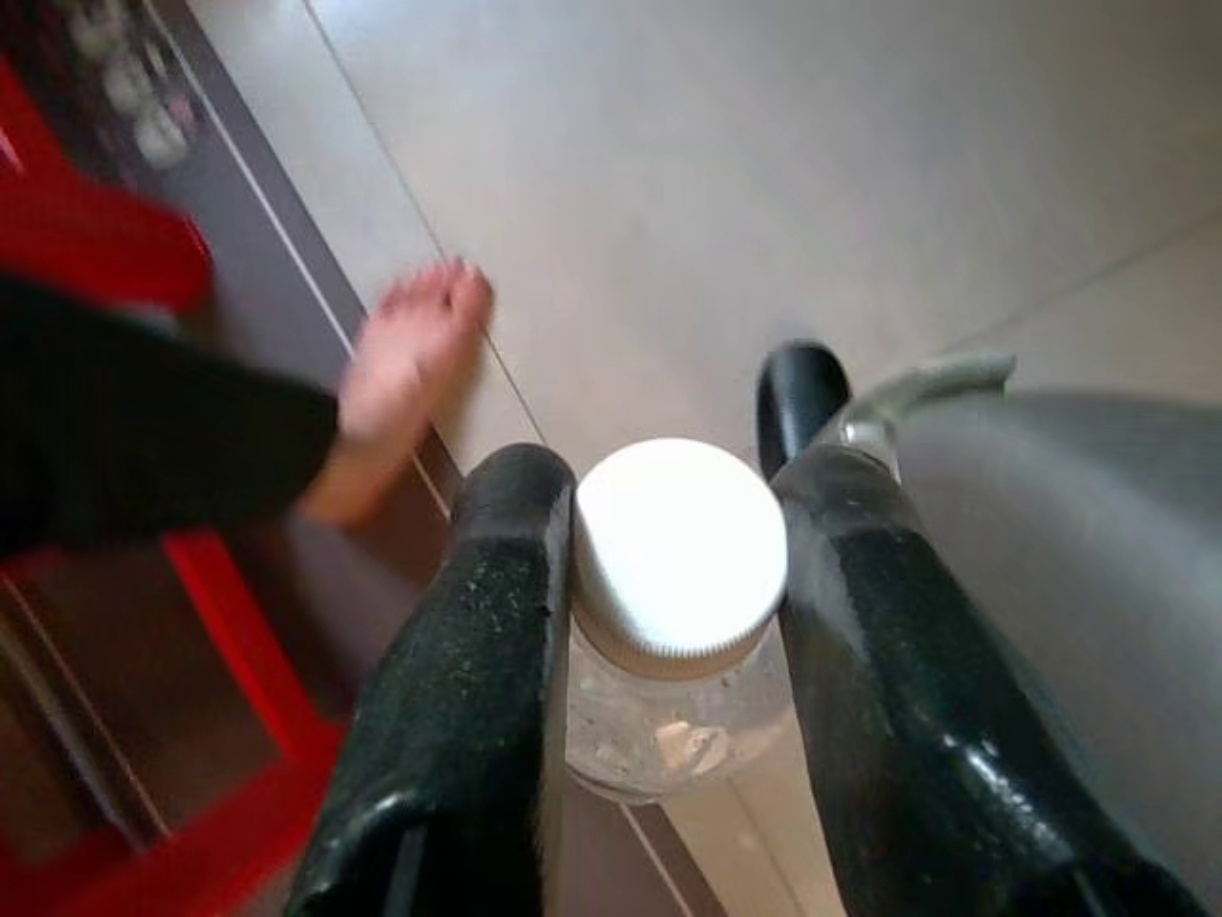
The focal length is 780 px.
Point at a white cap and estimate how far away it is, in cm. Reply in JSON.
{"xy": [680, 526], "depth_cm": 9.3}
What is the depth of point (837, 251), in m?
0.603
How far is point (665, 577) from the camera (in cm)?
9.0
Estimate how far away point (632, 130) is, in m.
0.615
